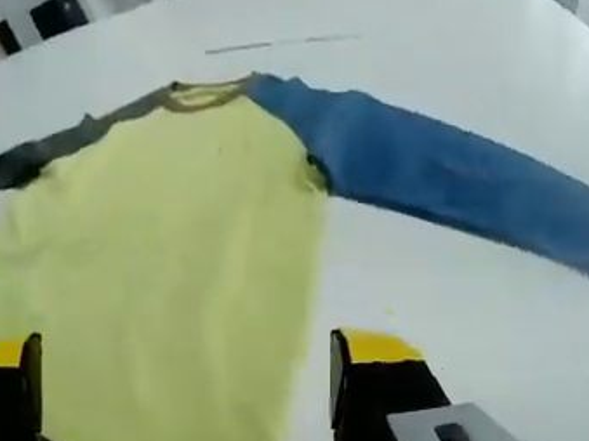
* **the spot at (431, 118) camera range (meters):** 0.34
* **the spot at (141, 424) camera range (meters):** 0.18
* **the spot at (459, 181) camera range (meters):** 0.28
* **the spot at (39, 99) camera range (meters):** 0.60
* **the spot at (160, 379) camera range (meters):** 0.20
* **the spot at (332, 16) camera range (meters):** 0.58
